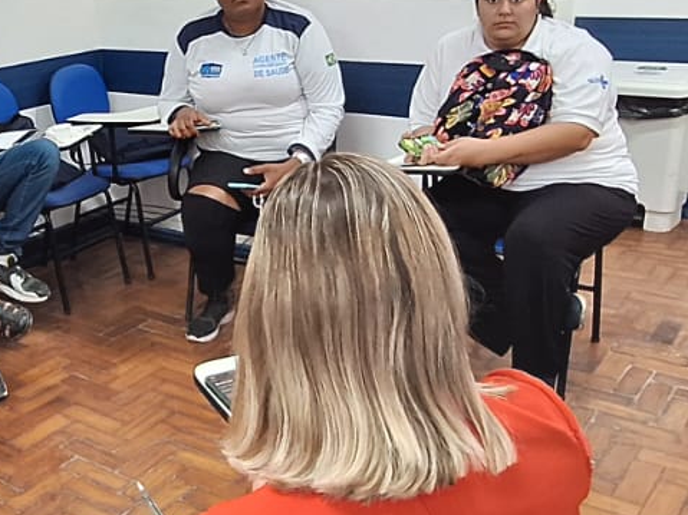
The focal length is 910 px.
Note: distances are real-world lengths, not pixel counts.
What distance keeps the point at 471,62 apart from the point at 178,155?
120cm

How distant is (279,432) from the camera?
964 millimetres

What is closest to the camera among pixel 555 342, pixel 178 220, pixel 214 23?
pixel 555 342

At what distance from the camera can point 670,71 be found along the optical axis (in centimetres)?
451

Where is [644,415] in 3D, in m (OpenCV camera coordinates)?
(0.78, 0.44, 2.98)

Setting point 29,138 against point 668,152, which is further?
point 668,152

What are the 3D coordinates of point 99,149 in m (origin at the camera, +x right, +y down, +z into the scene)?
(-1.00, -0.44, 3.60)

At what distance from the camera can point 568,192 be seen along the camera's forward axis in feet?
9.26

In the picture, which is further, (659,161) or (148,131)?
(659,161)

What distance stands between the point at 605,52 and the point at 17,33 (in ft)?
7.23

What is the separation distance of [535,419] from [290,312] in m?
0.27

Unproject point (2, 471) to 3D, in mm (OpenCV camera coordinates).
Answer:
(-953, 606, 2423)

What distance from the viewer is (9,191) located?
315 cm

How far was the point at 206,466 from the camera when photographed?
2539 millimetres

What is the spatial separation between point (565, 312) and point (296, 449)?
1928mm

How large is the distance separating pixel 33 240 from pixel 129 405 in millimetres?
1322

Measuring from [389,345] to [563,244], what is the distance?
181cm

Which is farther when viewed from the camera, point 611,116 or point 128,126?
point 128,126

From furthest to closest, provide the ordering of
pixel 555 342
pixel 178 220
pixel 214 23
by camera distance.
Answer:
pixel 178 220 > pixel 214 23 > pixel 555 342

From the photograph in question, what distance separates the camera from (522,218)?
2.77 m

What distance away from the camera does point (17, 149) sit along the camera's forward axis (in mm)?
3119

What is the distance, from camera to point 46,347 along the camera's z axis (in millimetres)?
3164

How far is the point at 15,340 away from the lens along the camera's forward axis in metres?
3.20
